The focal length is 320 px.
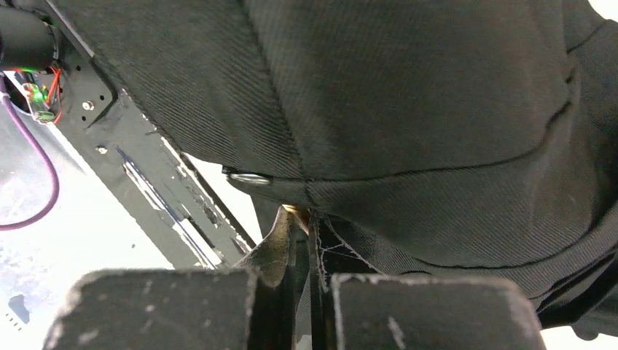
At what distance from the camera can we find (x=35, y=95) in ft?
1.241

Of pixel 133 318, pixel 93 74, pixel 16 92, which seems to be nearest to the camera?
pixel 133 318

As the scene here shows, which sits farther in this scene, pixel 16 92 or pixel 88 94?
pixel 16 92

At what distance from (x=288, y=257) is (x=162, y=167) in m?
0.337

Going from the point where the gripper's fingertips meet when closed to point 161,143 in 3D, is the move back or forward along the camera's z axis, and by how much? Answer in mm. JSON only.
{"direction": "forward", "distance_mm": 216}

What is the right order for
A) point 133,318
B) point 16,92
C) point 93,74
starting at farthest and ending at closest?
point 16,92 > point 93,74 > point 133,318

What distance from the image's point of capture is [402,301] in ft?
0.106

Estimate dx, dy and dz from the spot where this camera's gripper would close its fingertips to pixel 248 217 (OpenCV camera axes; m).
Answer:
(-0.068, 0.032, 0.222)

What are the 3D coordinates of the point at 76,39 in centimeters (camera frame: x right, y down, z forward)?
(-25.3, -15.0, 34.2)

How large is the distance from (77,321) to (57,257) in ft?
1.855

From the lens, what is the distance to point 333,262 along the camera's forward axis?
83 millimetres

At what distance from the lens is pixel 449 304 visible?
3.2 cm

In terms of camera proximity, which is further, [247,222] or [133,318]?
[247,222]

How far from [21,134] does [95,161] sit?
0.114 meters

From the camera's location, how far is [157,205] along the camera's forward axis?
392 mm

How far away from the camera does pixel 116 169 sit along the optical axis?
388 millimetres

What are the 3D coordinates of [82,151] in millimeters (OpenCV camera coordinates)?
(-282, -31, 392)

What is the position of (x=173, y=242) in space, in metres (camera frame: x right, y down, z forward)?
(-0.171, 0.085, 0.403)

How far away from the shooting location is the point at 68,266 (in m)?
0.464

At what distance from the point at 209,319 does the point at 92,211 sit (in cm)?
47.8

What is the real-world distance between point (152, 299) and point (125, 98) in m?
0.394

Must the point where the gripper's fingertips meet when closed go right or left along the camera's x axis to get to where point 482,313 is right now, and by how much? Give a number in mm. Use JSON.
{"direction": "right", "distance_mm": 19}

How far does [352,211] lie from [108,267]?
0.457 metres

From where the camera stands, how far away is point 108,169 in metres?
0.391

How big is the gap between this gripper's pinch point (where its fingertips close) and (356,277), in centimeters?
11.6

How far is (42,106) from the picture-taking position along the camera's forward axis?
382 mm

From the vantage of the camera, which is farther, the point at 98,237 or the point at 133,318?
the point at 98,237
